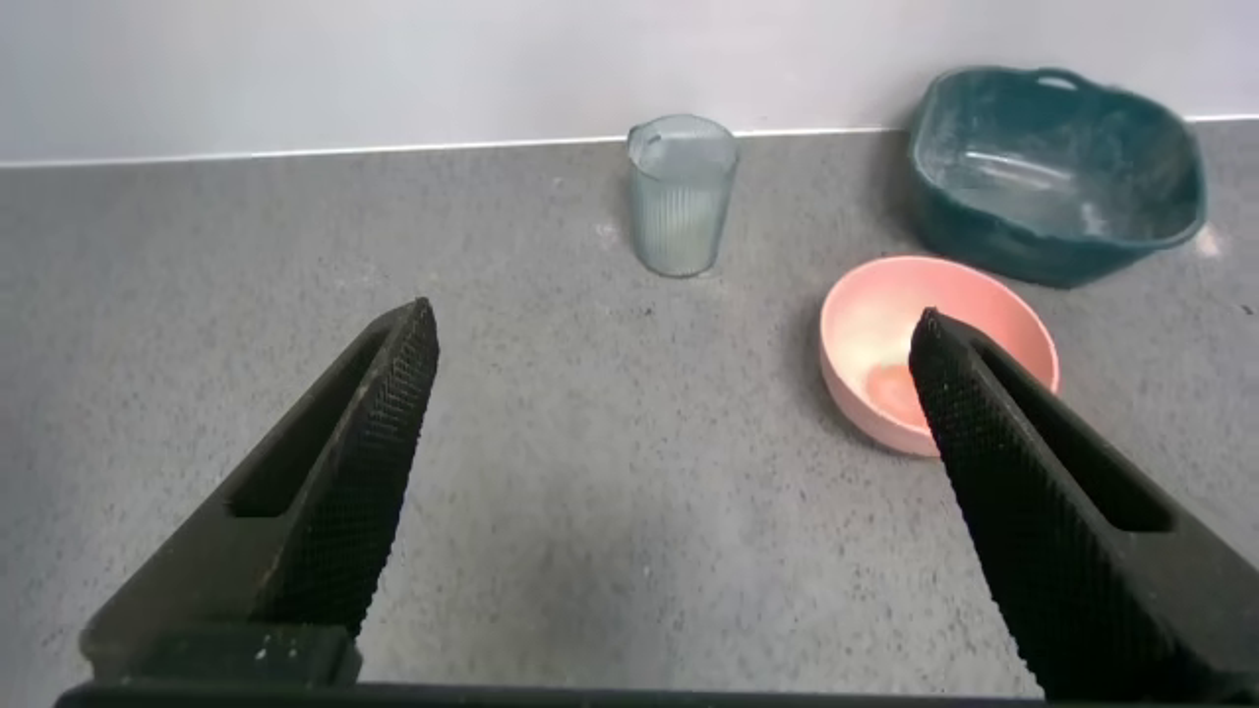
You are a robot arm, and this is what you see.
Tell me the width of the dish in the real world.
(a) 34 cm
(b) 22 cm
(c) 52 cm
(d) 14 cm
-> (b)
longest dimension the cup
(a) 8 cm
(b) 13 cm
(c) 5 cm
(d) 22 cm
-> (b)
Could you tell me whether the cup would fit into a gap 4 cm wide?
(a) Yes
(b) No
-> (b)
